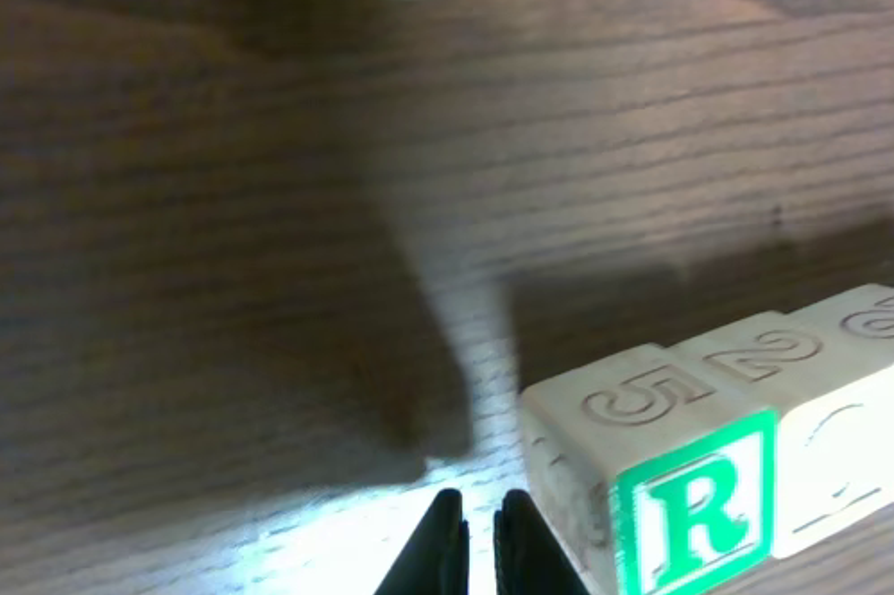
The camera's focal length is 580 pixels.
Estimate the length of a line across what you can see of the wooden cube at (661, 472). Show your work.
Real span ≈ 4.0 cm
Edges: (605, 359), (717, 584)
Span in pixels = √((717 - 605)² + (584 - 359)²) = 251 px
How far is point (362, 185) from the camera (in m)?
0.085
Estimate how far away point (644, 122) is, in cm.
9.9
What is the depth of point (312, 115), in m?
0.080
